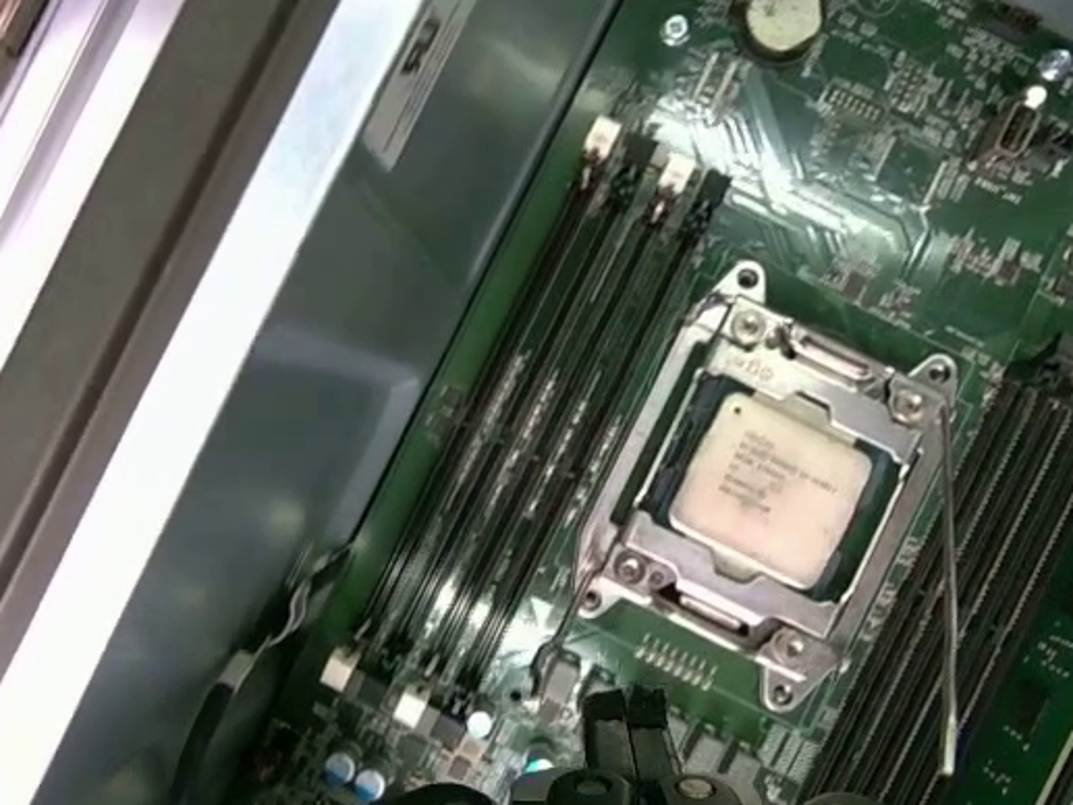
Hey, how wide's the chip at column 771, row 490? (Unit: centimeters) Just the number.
4.2
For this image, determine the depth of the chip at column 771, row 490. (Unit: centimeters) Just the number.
20.8
